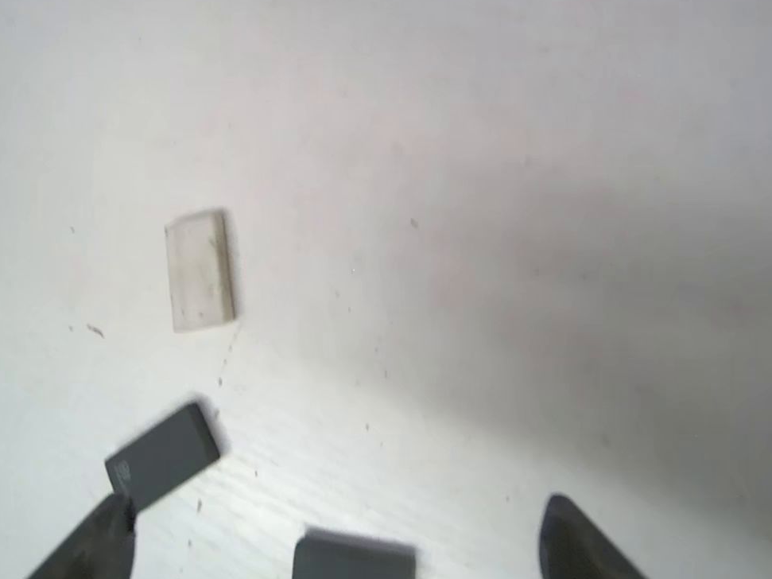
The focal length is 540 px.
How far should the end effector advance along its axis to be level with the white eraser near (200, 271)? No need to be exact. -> Approximately 13 centimetres.
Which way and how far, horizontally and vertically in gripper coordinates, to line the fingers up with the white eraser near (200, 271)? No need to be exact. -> Left by 6 centimetres; down by 3 centimetres.
